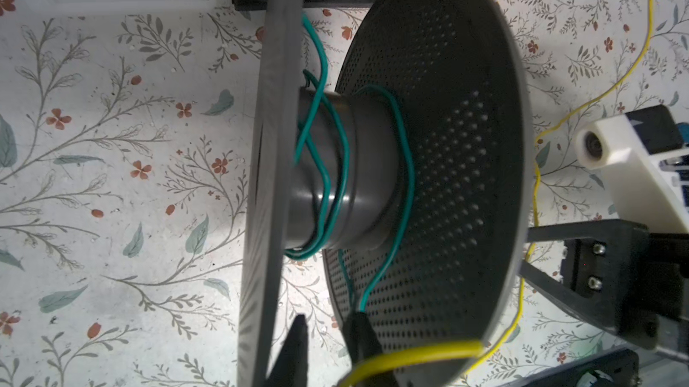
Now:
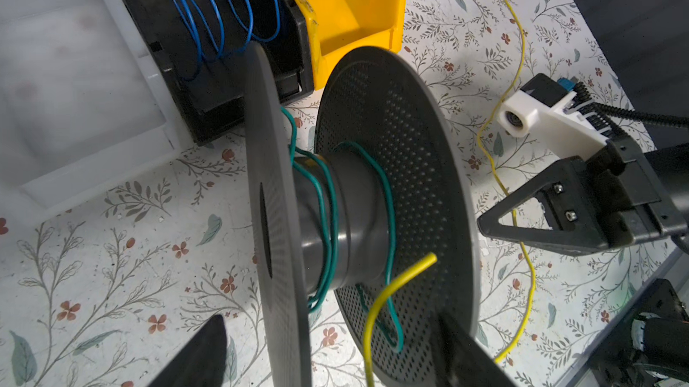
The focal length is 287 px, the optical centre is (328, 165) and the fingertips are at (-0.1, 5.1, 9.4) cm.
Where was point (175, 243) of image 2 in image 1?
[180, 102]
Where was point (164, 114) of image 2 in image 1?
out of view
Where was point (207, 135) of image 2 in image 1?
[248, 1]
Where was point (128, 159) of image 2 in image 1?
out of view
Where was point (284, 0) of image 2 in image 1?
out of view
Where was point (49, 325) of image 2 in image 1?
[36, 124]
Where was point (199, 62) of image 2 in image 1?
out of view
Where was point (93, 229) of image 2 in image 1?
[102, 49]
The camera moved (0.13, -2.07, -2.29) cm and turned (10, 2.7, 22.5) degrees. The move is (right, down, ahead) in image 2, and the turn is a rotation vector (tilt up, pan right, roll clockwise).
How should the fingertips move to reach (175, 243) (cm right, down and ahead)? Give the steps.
In image 1: (180, 102)
Lens distortion: small, but non-square pixels can throw off triangulation
Estimated depth ≈ 24.7 cm
Right of the camera ≈ -13.2 cm
Down from the camera ≈ 6.3 cm
Offset = (right, down, depth) − fingertips = (-13.2, 6.3, 24.7) − (-0.1, 5.1, 9.4) = (-13.1, 1.2, 15.3) cm
Would the fingertips close on that exact spot? no
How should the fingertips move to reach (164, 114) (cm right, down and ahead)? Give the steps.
In image 1: out of view, so can't triangulate
Estimated depth ≈ 21.4 cm
Right of the camera ≈ -12.3 cm
Down from the camera ≈ -3.6 cm
Offset = (right, down, depth) − fingertips = (-12.3, -3.6, 21.4) − (-0.1, 5.1, 9.4) = (-12.2, -8.7, 12.0) cm
Would the fingertips close on that exact spot? no
